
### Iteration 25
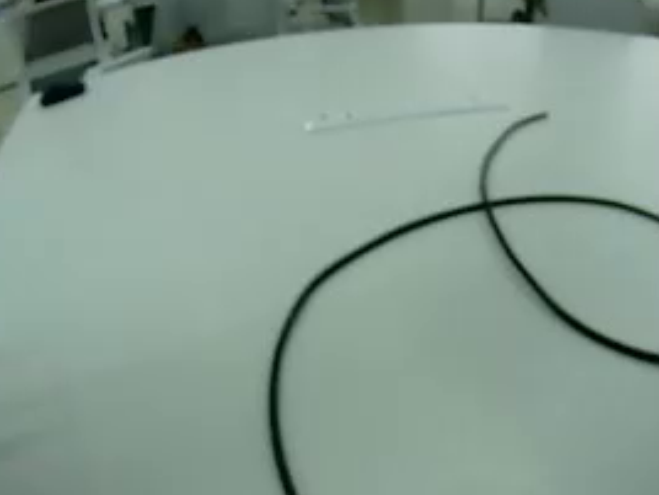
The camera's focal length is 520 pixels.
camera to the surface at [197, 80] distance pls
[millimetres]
883 millimeters.
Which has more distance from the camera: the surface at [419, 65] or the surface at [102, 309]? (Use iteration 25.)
The surface at [419, 65].
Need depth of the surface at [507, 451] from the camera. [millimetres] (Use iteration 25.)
257 millimeters.

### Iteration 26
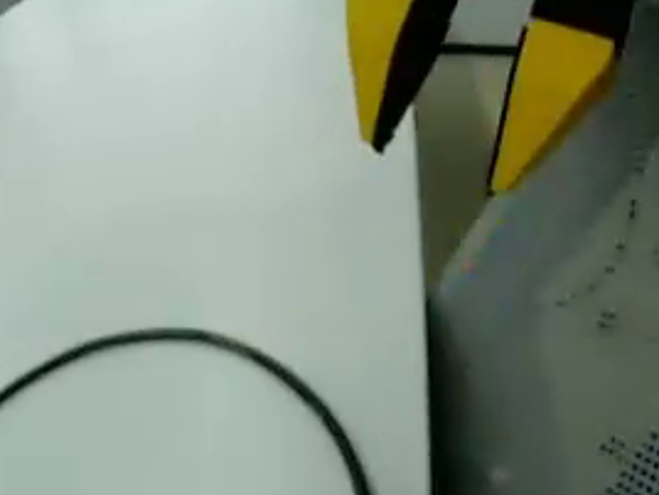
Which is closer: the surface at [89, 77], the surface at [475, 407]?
The surface at [475, 407].
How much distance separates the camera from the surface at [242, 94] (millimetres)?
485 millimeters.
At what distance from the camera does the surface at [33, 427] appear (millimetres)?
242 millimeters.
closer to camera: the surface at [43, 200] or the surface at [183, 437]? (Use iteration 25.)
The surface at [183, 437].
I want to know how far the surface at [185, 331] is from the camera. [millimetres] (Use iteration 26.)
273 millimeters.
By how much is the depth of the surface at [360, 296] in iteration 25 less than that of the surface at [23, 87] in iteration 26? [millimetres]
277 millimeters.
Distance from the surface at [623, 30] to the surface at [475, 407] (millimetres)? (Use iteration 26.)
184 millimeters.
